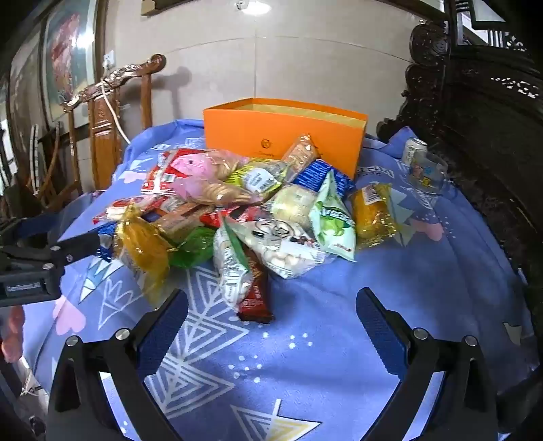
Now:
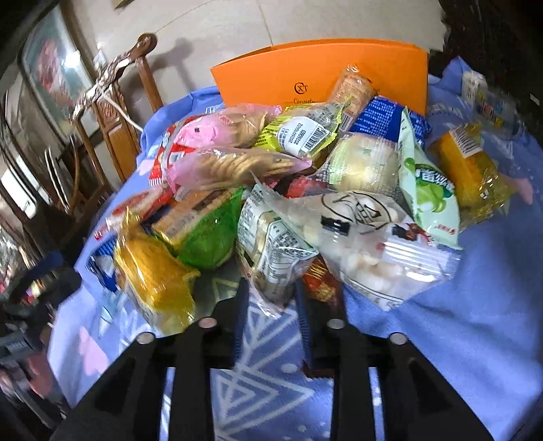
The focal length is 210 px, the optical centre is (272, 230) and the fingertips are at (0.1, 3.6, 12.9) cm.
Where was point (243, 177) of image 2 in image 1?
[221, 199]
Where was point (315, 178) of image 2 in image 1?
[262, 208]
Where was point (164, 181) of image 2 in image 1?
[155, 193]
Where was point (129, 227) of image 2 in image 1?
[132, 215]
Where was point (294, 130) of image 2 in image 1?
[254, 176]
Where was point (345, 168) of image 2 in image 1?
[281, 205]
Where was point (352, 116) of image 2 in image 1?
[296, 172]
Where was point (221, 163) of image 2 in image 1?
[209, 188]
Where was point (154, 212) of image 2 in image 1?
[145, 213]
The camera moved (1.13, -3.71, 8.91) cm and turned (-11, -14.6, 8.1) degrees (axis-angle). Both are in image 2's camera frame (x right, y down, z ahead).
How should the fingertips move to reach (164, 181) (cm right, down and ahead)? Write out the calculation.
Match in image 1: (155, 193)
Lens distortion: too large to triangulate
Depth by eye: about 21.6 cm
Right of the camera: about -12.6 cm
Down from the camera: about -5.7 cm
From the fingertips = (right, down, depth) - fingertips = (-12.6, -5.7, 21.6) - (0.1, 3.6, 12.9) = (-12.7, -9.3, 8.7) cm
Would closing now pinch that exact spot? no
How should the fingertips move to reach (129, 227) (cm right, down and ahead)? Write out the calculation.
Match in image 1: (132, 215)
Lens distortion: large, but it has little effect on this depth
With the camera's turn undone = (132, 215) rotated by (11, 14.6, -8.1) degrees = (194, 192)
Shift in x = 194 - 129 = 65 px
Pixels from centre = 194 - 272 = -78 px
Depth = (focal length * move right - pixels from centre * move ahead) / shift = (210 * 1.13 - (-78) * 8.91) / 65 = (237.3 - (-694.98)) / 65 = 932.28 / 65 = 14.3 cm
Right of the camera: about -11.8 cm
Down from the camera: about -0.3 cm
From the fingertips = (right, down, depth) - fingertips = (-11.8, -0.3, 14.3) - (0.1, 3.6, 12.9) = (-11.9, -3.9, 1.4) cm
Would closing now pinch that exact spot? no
